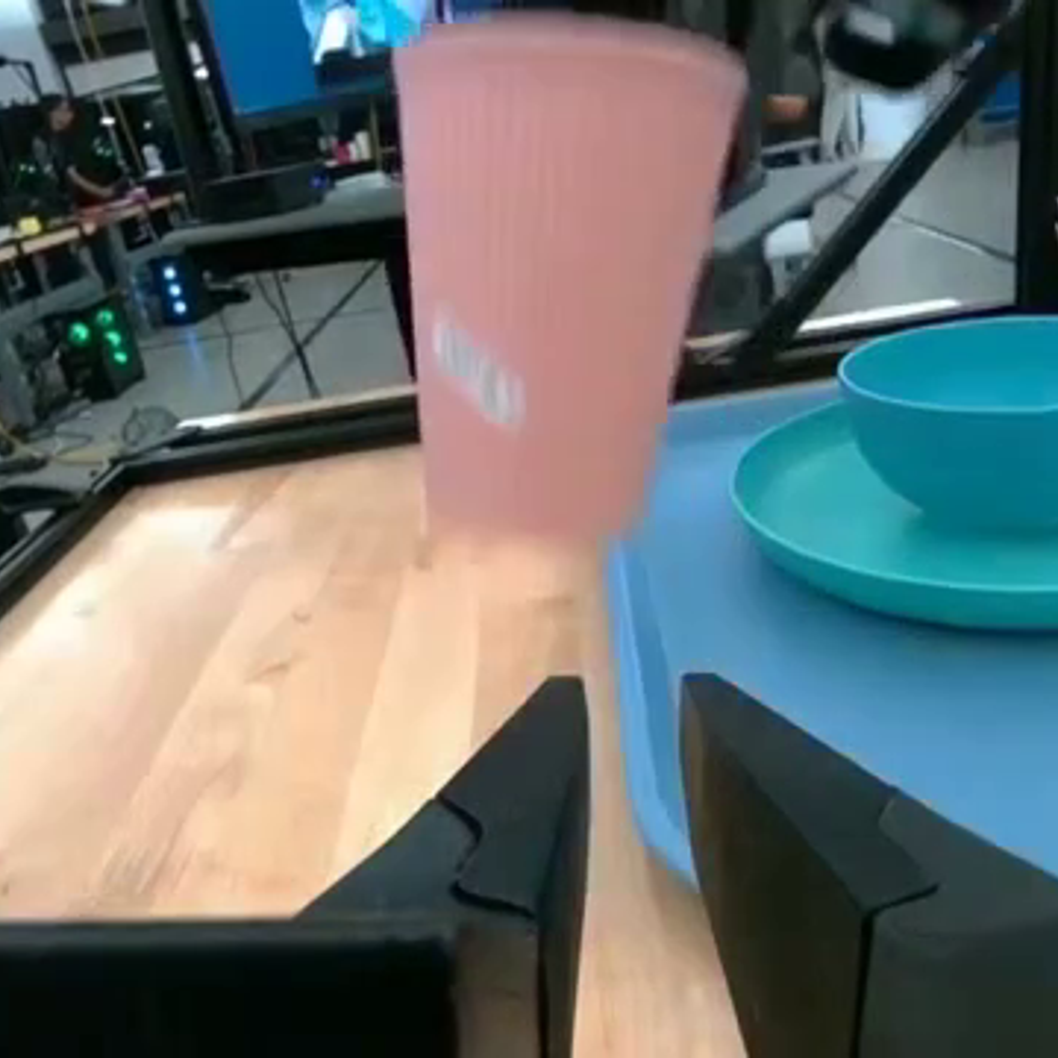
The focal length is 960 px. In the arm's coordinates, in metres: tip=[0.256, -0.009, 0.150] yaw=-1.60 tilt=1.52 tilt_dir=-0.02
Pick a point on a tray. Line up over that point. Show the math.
Tray: at (997, 733)
Where the gripper would land: below the picture
Error right in the picture ≈ 0.131 m
Error up in the picture ≈ 0.190 m
Picture right, in the arm's axes = (cos(yaw), sin(yaw)) = (cos(-1.60), sin(-1.60)) = (-0.029, -1.000)
Picture up, in the arm's axes = (-sin(yaw), cos(yaw)) = (1.000, -0.029)
Move = error right × picture right + error up × picture up = 0.131 × (-0.029, -1.000) + 0.190 × (1.000, -0.029) = (0.186, -0.137) m
Goal = tip + move = (0.256, -0.009) + (0.186, -0.137) = (0.442, -0.146) m
Length of the move = √(0.186² + (-0.137)²) = 0.231 m
Lined up to begin with (within 0.02 m)? 0.231 ≥ 0.02, so no
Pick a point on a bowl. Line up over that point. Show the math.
Bowl: at (1021, 412)
Where the gripper would land: below the picture
Error right in the picture ≈ 0.166 m
Error up in the picture ≈ 0.259 m
Picture right, in the arm's axes = (cos(yaw), sin(yaw)) = (cos(-1.60), sin(-1.60)) = (-0.029, -1.000)
Picture up, in the arm's axes = (-sin(yaw), cos(yaw)) = (1.000, -0.029)
Move = error right × picture right + error up × picture up = 0.166 × (-0.029, -1.000) + 0.259 × (1.000, -0.029) = (0.254, -0.174) m
Goal = tip + move = (0.256, -0.009) + (0.254, -0.174) = (0.510, -0.183) m
Length of the move = √(0.254² + (-0.174)²) = 0.308 m
Lined up to begin with (within 0.02 m)? 0.308 ≥ 0.02, so no
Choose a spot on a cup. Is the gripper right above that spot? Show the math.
Cup: at (556, 265)
Where the gripper would land: below the picture
Error right in the picture ≈ -0.001 m
Error up in the picture ≈ 0.125 m
Picture right, in the arm's axes = (cos(yaw), sin(yaw)) = (cos(-1.60), sin(-1.60)) = (-0.029, -1.000)
Picture up, in the arm's axes = (-sin(yaw), cos(yaw)) = (1.000, -0.029)
Move = error right × picture right + error up × picture up = -0.001 × (-0.029, -1.000) + 0.125 × (1.000, -0.029) = (0.125, -0.003) m
Goal = tip + move = (0.256, -0.009) + (0.125, -0.003) = (0.381, -0.012) m
Length of the move = √(0.125² + (-0.003)²) = 0.125 m
Lined up (within 0.02 m)? 0.125 ≥ 0.02, so no
